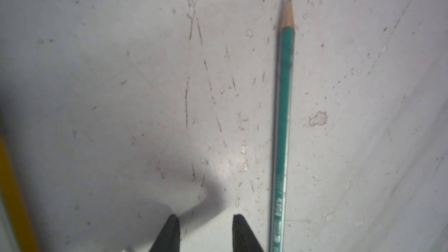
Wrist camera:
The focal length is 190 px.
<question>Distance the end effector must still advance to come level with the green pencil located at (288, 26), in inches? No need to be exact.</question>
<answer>2in from the fingertips.</answer>
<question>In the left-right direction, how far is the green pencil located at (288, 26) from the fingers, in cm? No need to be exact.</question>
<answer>4cm to the right, approximately.</answer>
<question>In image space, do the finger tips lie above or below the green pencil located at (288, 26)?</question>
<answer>The finger tips appear below the green pencil located at (288, 26) in the 2D image.</answer>
